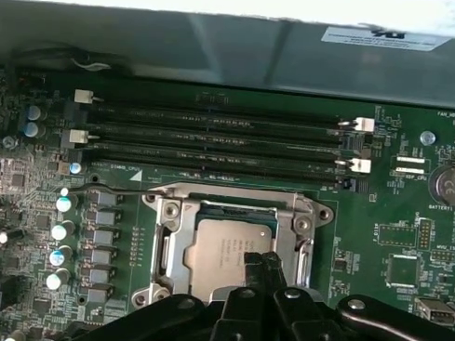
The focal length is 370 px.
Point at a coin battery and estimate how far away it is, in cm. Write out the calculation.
Location: (449, 187)
Edges: (452, 163), (452, 206)
Size in the image = 206 - 163 = 43 px
Physical size ≈ 2.3 cm
Depth = focal length × physical size / size in the image = 370 × 2.3 / 43 = 19.8 cm
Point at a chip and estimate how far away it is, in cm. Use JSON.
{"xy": [223, 242], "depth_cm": 18.9}
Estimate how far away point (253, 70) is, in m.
0.157
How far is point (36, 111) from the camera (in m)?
0.195
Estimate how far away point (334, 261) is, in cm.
19.6
